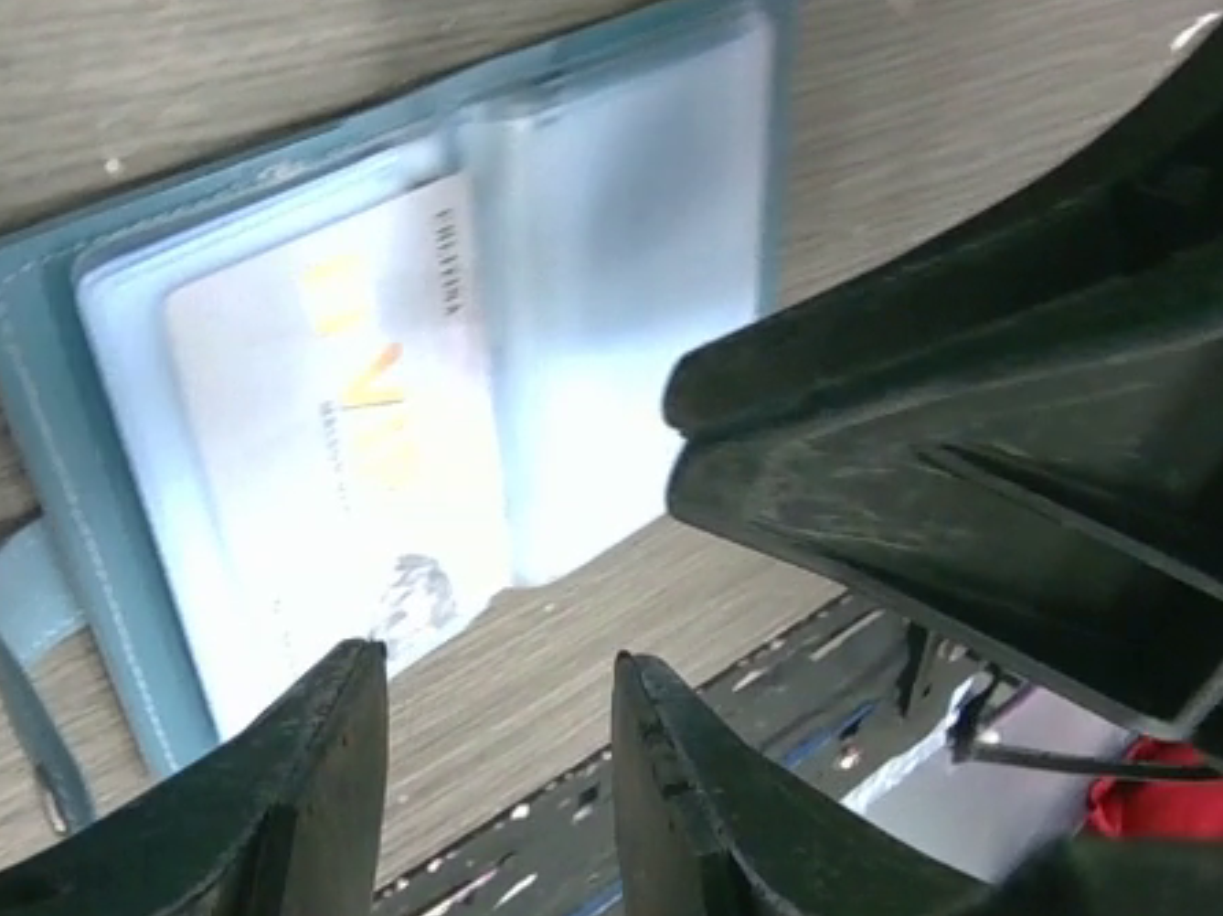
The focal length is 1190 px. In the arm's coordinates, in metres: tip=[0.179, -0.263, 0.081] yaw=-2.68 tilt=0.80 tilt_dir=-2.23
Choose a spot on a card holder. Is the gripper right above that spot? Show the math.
Card holder: at (330, 349)
Going straight down, the gripper lands at: (265, 500)
Offset right in the picture ~ 0.014 m
Offset up in the picture ~ 0.022 m
Picture right, in the arm's axes = (cos(yaw), sin(yaw)) = (cos(-2.68), sin(-2.68)) = (-0.895, -0.445)
Picture up, in the arm's axes = (-sin(yaw), cos(yaw)) = (0.445, -0.895)
Move = offset right * picture right + offset up * picture up = 0.014 * (-0.895, -0.445) + 0.022 * (0.445, -0.895) = (-0.003, -0.026) m
Goal = tip + move = (0.179, -0.263) + (-0.003, -0.026) = (0.176, -0.289) m
Distance to move = sqrt((-0.003)**2 + (-0.026)**2) = 0.026 m
Lined up (within 0.02 m)? 0.026 >= 0.02, so no
